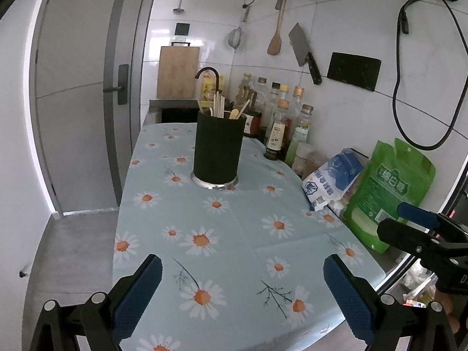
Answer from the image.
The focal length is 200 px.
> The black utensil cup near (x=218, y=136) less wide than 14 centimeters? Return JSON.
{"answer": true}
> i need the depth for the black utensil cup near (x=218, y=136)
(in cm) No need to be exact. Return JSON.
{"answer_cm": 40}
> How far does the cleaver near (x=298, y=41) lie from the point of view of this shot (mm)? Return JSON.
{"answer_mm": 540}
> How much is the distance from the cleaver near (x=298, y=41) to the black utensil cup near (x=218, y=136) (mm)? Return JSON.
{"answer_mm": 523}
